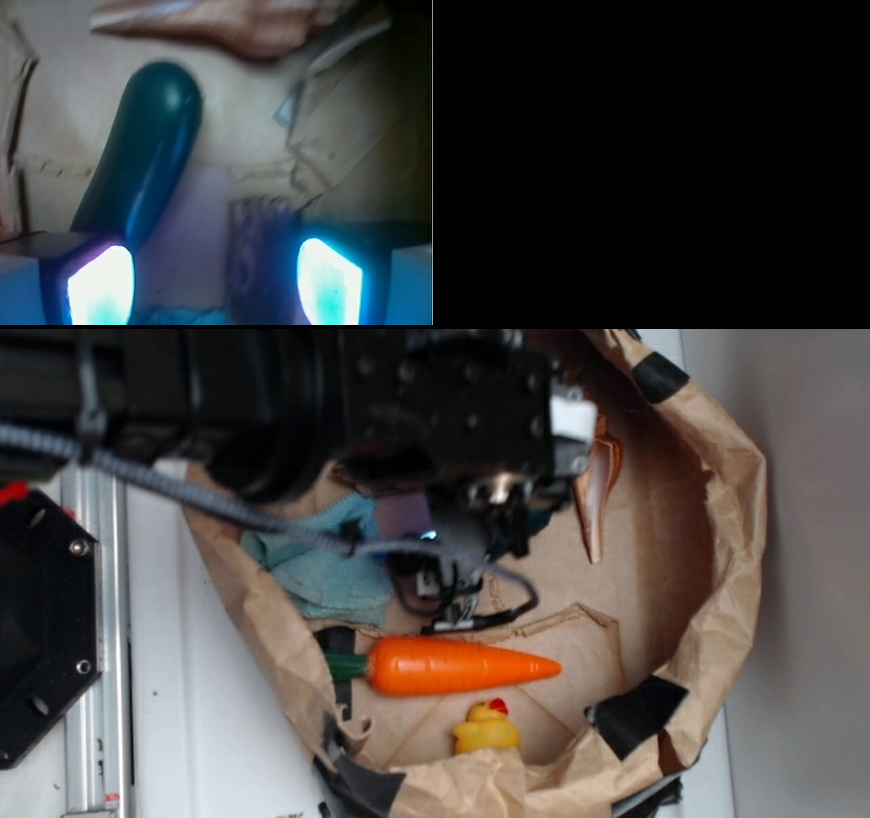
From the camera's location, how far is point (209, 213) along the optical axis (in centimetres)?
8.6

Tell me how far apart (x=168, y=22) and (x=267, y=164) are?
62 millimetres

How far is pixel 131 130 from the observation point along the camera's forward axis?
66 mm

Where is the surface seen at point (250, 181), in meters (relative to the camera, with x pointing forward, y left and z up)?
(0.087, -0.017, -0.006)

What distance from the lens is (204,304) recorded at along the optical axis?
3.42 inches

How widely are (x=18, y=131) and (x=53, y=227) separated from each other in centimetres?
3.8

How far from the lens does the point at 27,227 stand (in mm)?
78

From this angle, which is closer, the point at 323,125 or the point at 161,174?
the point at 161,174

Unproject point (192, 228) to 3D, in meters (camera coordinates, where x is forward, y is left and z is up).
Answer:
(0.086, 0.005, -0.024)

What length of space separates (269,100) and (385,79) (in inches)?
2.11

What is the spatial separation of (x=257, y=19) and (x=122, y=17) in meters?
0.05

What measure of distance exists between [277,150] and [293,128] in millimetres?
11

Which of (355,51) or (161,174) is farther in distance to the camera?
(355,51)

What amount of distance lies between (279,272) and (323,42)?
94mm

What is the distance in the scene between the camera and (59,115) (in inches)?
3.07

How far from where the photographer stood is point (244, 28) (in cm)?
6.8

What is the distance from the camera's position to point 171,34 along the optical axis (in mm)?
80

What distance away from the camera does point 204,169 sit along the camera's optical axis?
8.5cm

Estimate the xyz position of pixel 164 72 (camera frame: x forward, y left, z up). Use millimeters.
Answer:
(65, 12, 27)

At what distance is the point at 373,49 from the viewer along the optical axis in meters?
0.09
